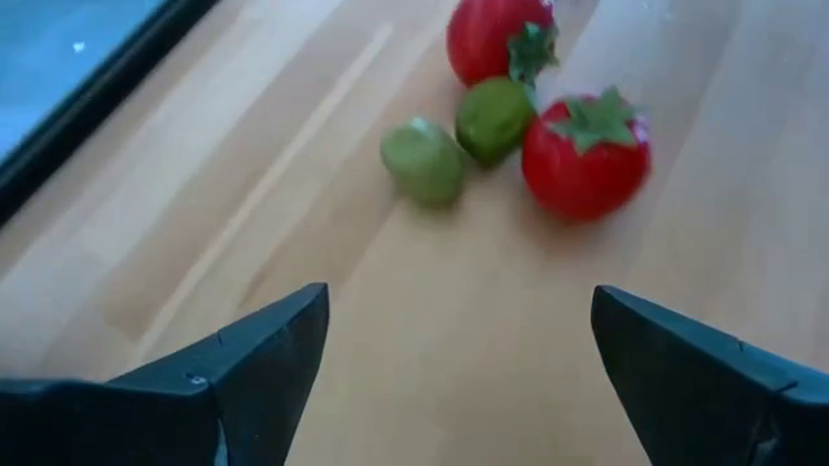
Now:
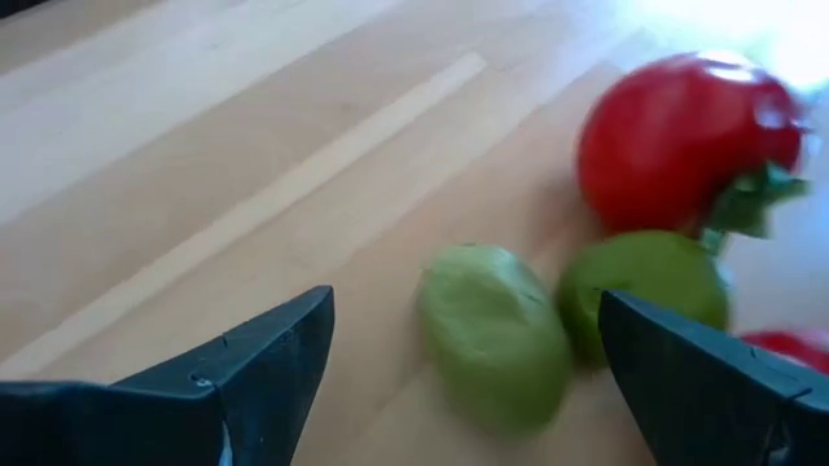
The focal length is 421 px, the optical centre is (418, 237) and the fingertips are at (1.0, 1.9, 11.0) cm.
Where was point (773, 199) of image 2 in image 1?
[539, 39]
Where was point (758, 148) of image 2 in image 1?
[521, 15]
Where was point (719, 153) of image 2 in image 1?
[504, 24]
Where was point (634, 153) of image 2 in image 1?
[469, 40]
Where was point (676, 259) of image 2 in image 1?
[500, 89]
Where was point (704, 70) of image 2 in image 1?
out of view
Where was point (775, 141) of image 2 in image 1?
[528, 8]
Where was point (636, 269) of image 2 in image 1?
[481, 101]
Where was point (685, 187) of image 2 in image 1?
[497, 49]
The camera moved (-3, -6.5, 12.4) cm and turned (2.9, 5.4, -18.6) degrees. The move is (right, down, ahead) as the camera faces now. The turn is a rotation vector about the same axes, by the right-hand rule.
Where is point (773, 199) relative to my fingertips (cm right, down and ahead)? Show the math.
Match in image 1: (539, 39)
Lens distortion: small
With the camera's turn undone = (539, 39) rotated by (-2.9, -5.4, 18.6) degrees = (546, 109)
Disparity in x = 546 − 773 = -227 px
Pixels from centre = 546 − 418 = 128 px
Depth = (focal length × move right − pixels from centre × move ahead) ÷ disparity = (421 × (-3) − 128 × 12.4) ÷ (-227) = (-1263 − 1587.2) ÷ (-227) = -2850.2 ÷ (-227) = 12.6 cm
Right of the camera ≈ 10.8 cm
Down from the camera ≈ -1.1 cm
Offset = (right, down, depth) − fingertips = (10.8, -1.1, 12.6) − (1.0, 1.9, 11.0) = (9.8, -3.0, 1.6) cm
Between the fingers? no
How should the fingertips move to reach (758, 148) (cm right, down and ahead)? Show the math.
Match in image 1: (521, 15)
Lens distortion: small
With the camera's turn undone = (521, 15) rotated by (-2.9, -5.4, 18.6) degrees = (537, 82)
Disparity in x = 537 − 758 = -221 px
Pixels from centre = 537 − 418 = 119 px
Depth = (focal length × move right − pixels from centre × move ahead) ÷ disparity = (421 × (-3) − 119 × 12.4) ÷ (-221) = (-1263 − 1475.6) ÷ (-221) = -2738.6 ÷ (-221) = 12.4 cm
Right of the camera ≈ 10.2 cm
Down from the camera ≈ -2.7 cm
Offset = (right, down, depth) − fingertips = (10.2, -2.7, 12.4) − (1.0, 1.9, 11.0) = (9.2, -4.6, 1.4) cm
Between the fingers? no
